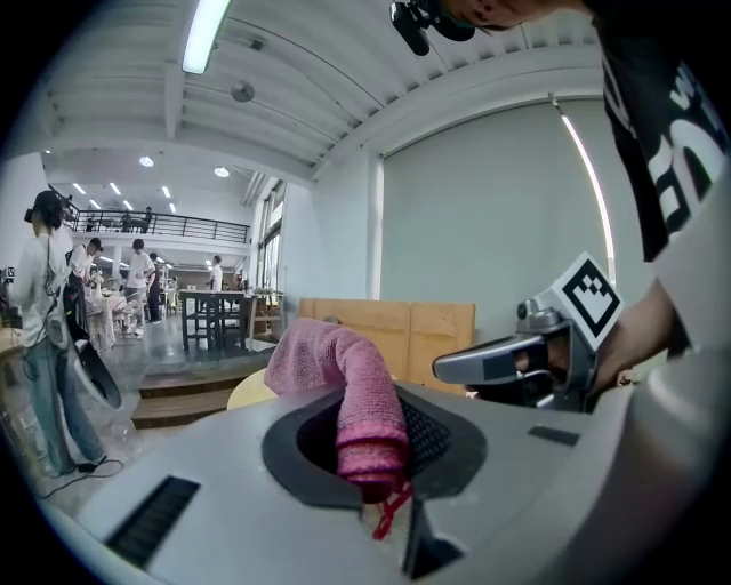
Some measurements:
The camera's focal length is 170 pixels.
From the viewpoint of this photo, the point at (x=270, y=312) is 112.1 inches away.
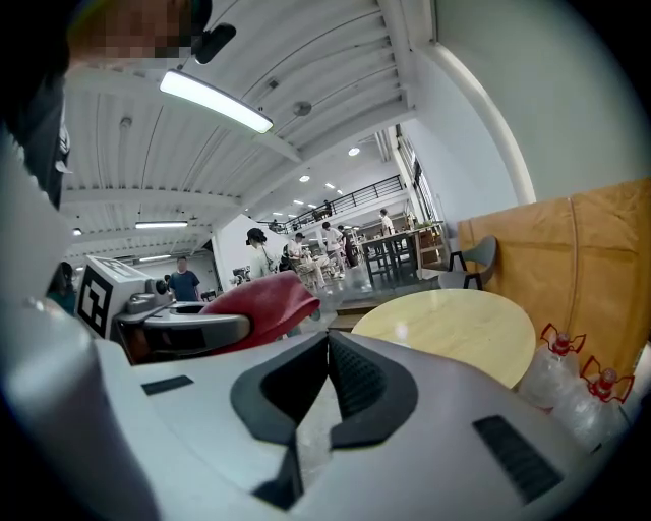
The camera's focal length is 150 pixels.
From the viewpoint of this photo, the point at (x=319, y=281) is 143.6 inches away.
